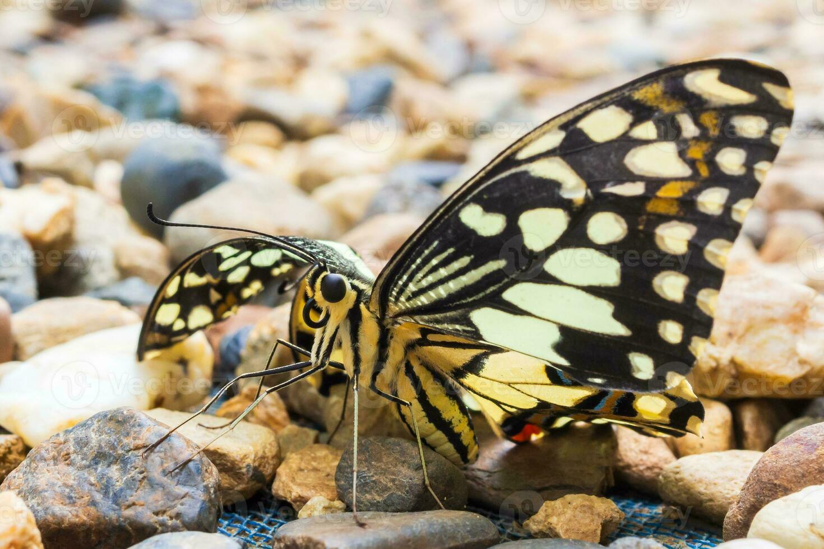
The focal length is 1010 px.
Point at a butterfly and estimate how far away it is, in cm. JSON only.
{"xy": [529, 271], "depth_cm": 9.8}
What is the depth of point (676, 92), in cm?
9.1
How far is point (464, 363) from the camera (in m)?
0.11
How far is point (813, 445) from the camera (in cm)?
9.9
